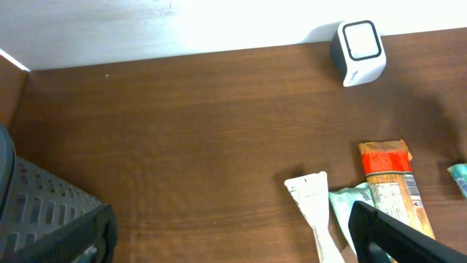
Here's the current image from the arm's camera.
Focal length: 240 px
<question>how far left or right do the fingers have to go to be in line with the white tube
[A] left by 13.4 cm
[B] right by 13.4 cm</question>
<answer>[B]</answer>
<question>Check whether the teal packet at (343, 198) sits less than 86 cm away from the jaw tips.
[A] No
[B] Yes</question>
<answer>[B]</answer>
<question>Am I, at my fingertips, closer than 60 cm to the grey gridded bin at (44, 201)?
[A] Yes
[B] No</question>
<answer>[A]</answer>
<question>Compute the distance along the gripper's forward axis from the finger tips to the white tube.
[A] 14.8 cm
[B] 7.9 cm
[C] 27.6 cm</question>
<answer>[C]</answer>
